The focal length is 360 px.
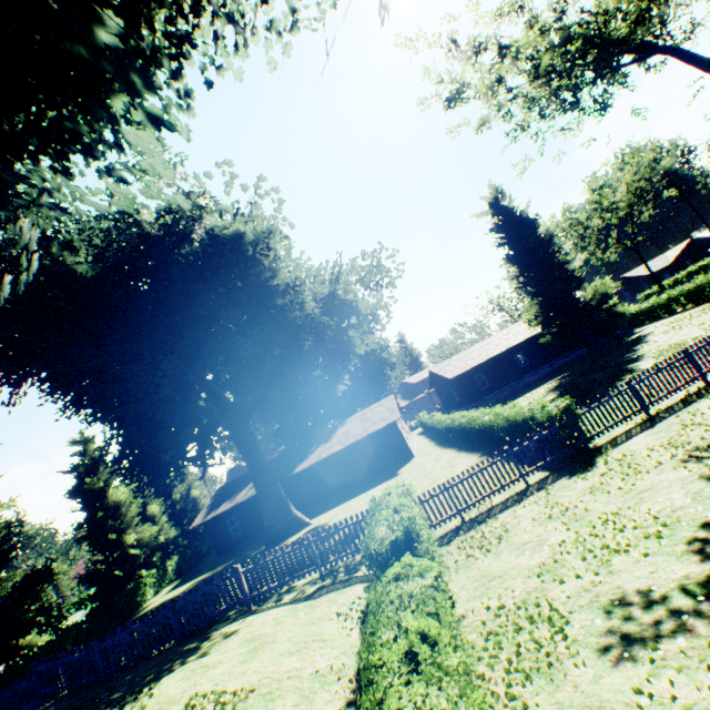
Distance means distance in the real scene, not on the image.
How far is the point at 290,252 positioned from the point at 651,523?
24.3 metres

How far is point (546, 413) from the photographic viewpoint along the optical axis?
506 inches

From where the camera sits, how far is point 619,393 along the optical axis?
41.5ft

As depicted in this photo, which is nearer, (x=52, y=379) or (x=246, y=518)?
(x=52, y=379)

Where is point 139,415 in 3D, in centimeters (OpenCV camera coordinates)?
(-1282, 359, 2109)

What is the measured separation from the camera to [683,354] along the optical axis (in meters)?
12.9

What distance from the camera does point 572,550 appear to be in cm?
743

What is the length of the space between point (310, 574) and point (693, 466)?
35.9ft

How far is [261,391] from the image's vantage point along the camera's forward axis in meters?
25.1

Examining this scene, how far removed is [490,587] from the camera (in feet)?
25.1

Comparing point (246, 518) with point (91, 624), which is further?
point (246, 518)

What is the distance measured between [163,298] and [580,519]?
66.8 feet

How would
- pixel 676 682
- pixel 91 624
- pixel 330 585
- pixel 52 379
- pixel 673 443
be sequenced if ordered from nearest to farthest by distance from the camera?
pixel 676 682
pixel 673 443
pixel 330 585
pixel 52 379
pixel 91 624

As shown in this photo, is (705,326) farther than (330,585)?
Yes

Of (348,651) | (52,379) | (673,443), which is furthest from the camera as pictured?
(52,379)

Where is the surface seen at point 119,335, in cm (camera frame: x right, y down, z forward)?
(-1154, -95, 1738)

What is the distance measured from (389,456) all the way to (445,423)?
6087 millimetres

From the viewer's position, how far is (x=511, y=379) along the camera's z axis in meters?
37.9

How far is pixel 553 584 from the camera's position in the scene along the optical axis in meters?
6.78

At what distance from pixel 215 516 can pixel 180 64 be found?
3480 cm

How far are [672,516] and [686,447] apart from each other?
3.30m

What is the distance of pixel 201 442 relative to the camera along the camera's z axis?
28.7m

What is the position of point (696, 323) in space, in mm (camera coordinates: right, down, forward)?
(23078, -2139, 24016)
